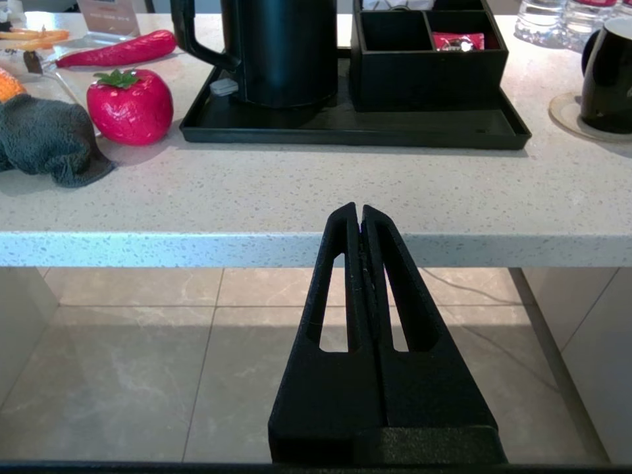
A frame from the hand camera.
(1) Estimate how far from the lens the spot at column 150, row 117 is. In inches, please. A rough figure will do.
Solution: Looks like 16 in.
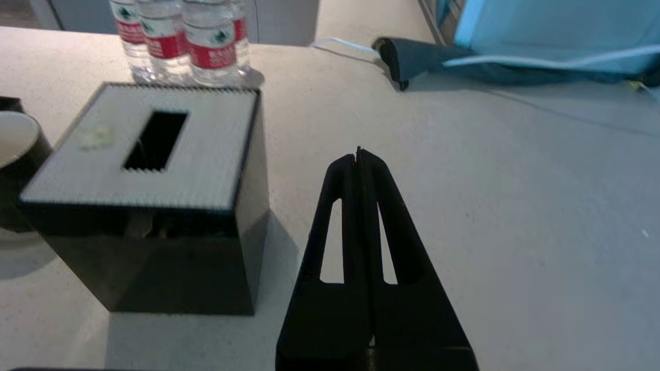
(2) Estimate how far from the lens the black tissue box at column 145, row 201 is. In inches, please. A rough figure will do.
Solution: Looks like 9 in.
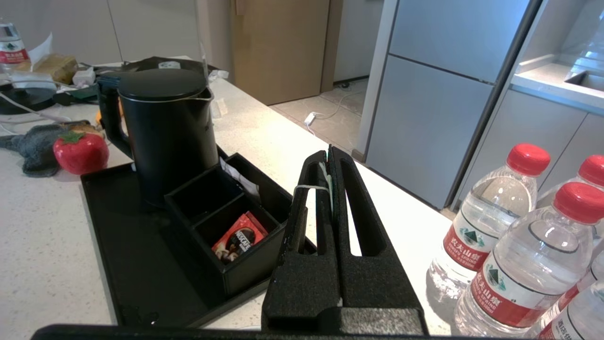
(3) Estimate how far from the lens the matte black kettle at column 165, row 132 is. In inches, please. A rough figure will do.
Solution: Looks like 17 in.
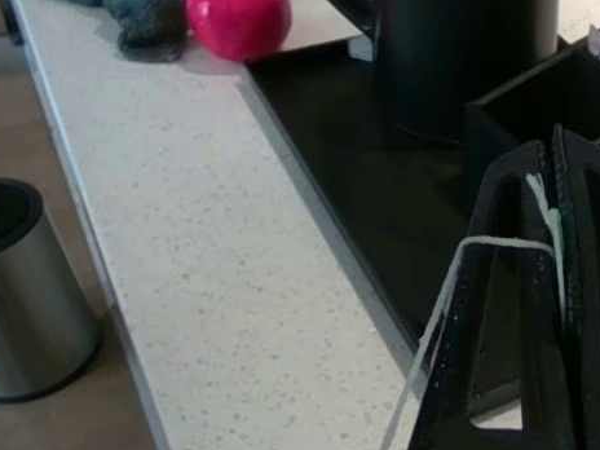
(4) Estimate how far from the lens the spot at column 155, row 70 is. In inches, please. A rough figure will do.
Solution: Looks like 27 in.
